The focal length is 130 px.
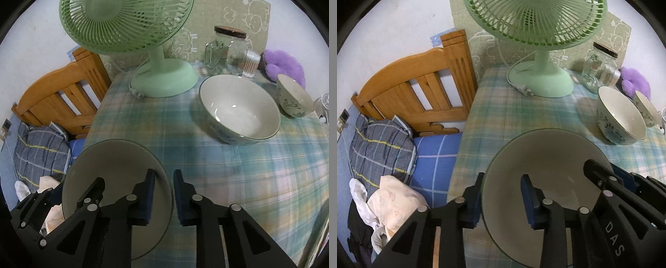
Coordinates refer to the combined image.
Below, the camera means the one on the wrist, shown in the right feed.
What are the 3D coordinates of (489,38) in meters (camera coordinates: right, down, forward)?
(-0.038, -0.311, 0.274)

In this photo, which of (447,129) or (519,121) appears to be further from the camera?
(447,129)

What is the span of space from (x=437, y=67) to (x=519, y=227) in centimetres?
46.2

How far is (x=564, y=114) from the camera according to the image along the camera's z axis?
0.22m

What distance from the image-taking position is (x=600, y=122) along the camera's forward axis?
6.56 inches

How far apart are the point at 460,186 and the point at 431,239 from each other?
4.39 inches

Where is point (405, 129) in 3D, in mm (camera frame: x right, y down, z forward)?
(-537, -77, 540)

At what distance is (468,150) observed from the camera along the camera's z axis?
0.19 meters

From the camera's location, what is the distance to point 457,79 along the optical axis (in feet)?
1.20

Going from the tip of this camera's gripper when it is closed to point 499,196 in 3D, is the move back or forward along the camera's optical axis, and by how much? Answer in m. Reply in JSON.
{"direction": "back", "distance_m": 0.028}

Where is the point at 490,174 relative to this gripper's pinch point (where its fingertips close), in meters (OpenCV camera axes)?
(-0.010, -0.011, -0.033)

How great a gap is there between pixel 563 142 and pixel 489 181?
0.268ft

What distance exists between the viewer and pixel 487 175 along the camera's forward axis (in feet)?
0.31

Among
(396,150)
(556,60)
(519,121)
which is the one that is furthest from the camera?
(396,150)

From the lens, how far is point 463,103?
46.5 cm

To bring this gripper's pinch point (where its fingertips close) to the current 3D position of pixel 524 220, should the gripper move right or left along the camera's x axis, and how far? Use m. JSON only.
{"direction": "right", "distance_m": 0.022}

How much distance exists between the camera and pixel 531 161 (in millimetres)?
129

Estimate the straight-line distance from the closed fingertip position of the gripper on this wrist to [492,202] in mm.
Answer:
41

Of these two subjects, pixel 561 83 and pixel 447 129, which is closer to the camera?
pixel 561 83

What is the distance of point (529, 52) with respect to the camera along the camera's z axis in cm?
30.8

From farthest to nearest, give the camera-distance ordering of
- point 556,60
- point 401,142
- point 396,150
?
point 401,142
point 396,150
point 556,60

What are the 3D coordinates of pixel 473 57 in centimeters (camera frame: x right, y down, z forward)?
(-9.6, -28.2, 33.2)

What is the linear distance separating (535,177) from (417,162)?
58.5 centimetres

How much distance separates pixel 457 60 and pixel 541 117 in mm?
306

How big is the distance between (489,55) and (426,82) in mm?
255

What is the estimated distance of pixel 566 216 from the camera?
0.06 metres

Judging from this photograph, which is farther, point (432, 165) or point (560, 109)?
point (432, 165)
